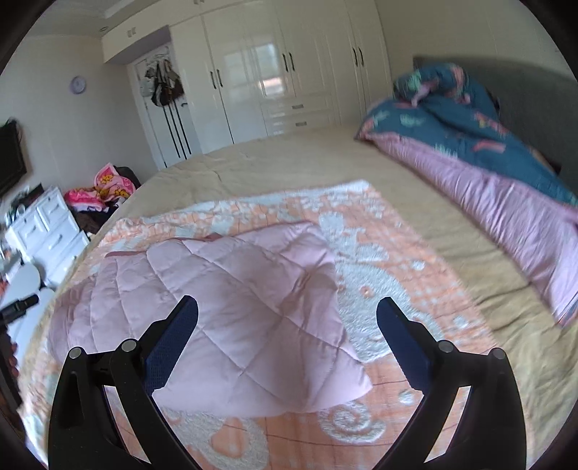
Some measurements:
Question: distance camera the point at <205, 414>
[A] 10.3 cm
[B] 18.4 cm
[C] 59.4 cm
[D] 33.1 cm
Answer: [B] 18.4 cm

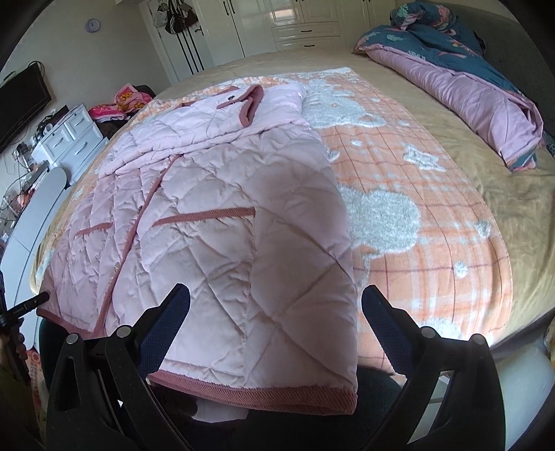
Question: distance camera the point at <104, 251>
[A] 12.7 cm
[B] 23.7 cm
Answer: [B] 23.7 cm

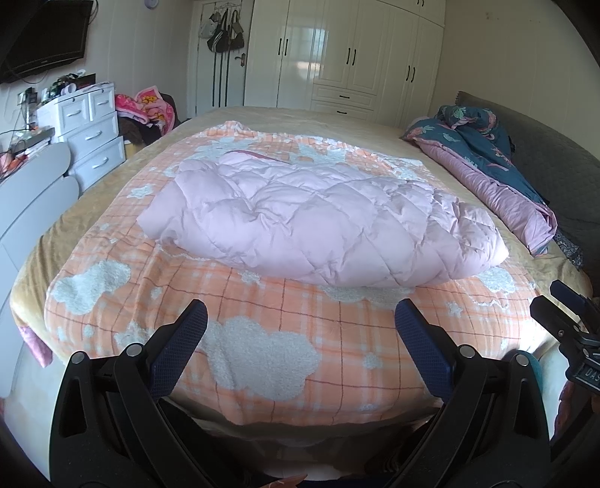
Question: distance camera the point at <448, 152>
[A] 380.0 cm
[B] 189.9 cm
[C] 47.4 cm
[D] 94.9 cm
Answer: [D] 94.9 cm

